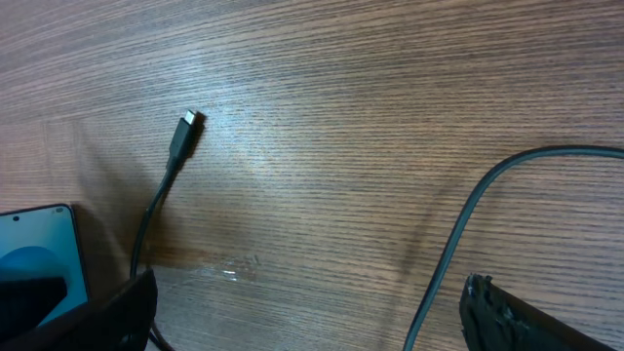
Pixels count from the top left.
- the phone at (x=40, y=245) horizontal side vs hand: left
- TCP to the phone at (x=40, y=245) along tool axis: 10.2 cm
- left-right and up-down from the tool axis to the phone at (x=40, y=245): left by 18.5 cm; down by 6.2 cm
